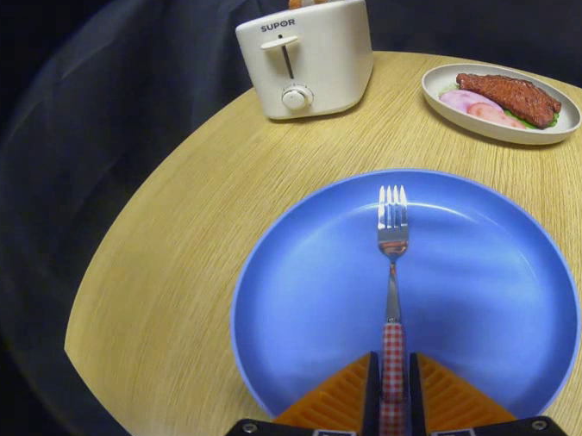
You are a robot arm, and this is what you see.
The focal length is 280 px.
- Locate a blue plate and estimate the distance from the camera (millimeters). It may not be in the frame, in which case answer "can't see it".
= column 491, row 284, 131mm
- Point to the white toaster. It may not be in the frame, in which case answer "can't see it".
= column 305, row 56
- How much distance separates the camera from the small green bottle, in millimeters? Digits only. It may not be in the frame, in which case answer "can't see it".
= can't see it
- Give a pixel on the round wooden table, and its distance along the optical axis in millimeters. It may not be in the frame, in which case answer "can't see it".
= column 180, row 267, 245mm
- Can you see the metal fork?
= yes
